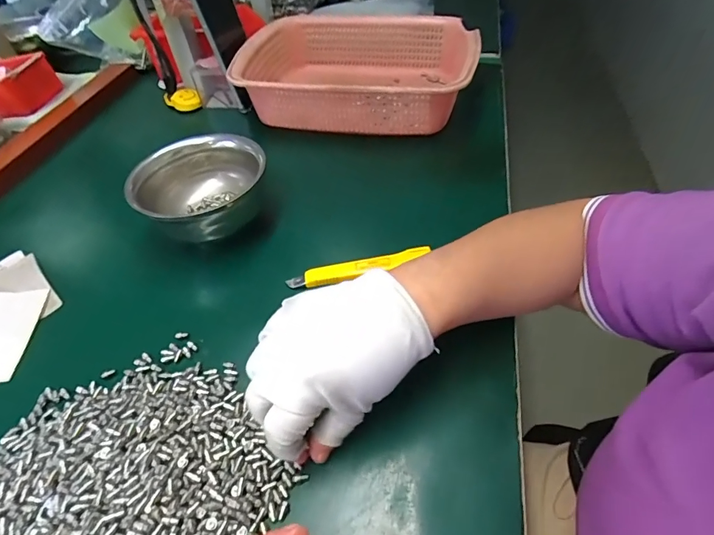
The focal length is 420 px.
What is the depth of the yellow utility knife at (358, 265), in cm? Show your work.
Edges: (285, 281), (428, 252)
Physical size across the view ≈ 12.9 cm
Apparent size = √((428 - 285)² + (281 - 252)²) = 146 px
Distance = focal length · physical size / apparent size = 420 · 12.9 / 146 = 37.1 cm
